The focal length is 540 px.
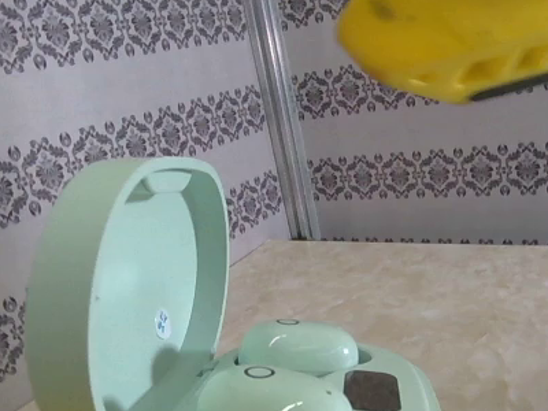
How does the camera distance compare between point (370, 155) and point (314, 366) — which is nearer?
point (314, 366)

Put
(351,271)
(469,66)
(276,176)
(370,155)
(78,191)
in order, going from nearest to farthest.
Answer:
(78,191), (469,66), (351,271), (370,155), (276,176)

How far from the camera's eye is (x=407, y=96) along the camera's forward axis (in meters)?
0.763

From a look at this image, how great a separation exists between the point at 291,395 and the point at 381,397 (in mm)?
18

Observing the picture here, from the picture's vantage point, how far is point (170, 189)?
9.0cm

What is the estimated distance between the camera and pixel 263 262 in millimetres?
774

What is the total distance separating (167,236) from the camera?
0.093m

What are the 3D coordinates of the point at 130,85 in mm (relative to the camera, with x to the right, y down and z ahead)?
(-167, -139, 652)

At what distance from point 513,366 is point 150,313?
41.0 centimetres

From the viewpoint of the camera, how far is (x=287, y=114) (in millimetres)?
860

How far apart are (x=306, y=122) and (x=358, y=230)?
0.627 feet

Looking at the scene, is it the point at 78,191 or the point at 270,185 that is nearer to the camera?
the point at 78,191

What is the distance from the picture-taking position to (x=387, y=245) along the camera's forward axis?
0.736 m

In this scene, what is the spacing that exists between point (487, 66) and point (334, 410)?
0.081 meters

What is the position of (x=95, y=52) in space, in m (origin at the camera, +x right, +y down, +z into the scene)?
(-0.195, -0.166, 0.615)

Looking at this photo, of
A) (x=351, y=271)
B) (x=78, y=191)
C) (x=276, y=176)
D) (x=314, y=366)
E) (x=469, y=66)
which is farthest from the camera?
(x=276, y=176)

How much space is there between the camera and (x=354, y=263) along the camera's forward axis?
0.699 meters

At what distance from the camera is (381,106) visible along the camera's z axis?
0.788 m

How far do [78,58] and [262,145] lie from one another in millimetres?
328

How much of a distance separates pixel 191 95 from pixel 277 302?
0.300 metres

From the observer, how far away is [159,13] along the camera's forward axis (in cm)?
69.3

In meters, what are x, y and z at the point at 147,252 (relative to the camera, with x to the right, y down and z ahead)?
(-0.020, 0.008, 0.086)

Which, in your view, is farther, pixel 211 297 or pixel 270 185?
pixel 270 185
